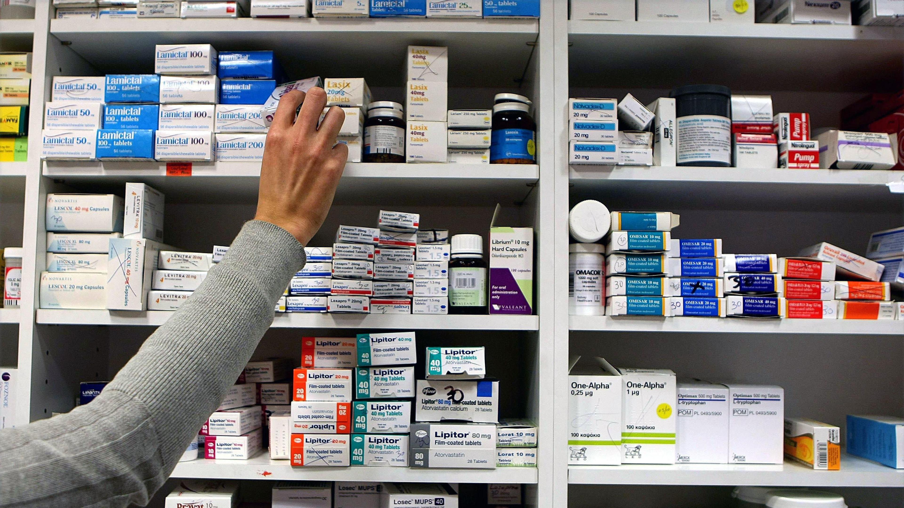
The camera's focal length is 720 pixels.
Confirm or deny: the pill bottle at (703, 125) is wider than 3.8 cm. Return a boolean.
True
For my lab report, what is the width of the medicine bottle with white cap at (467, 276) (centimetres)? Roughly is fine.
Approximately 5 cm
Measure the pill bottle at (703, 125) for me, longest side. Give it in centimetres. Roughly is fine.
Approximately 11 cm
